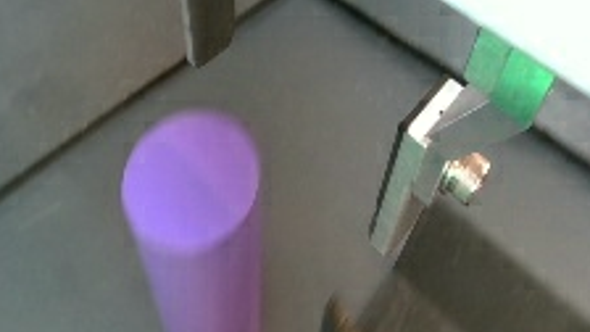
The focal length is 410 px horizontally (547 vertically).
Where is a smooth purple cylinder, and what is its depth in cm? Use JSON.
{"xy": [190, 185], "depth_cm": 14.8}
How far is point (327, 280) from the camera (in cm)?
24.6
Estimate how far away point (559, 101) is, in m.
0.286
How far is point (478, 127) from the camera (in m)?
0.102
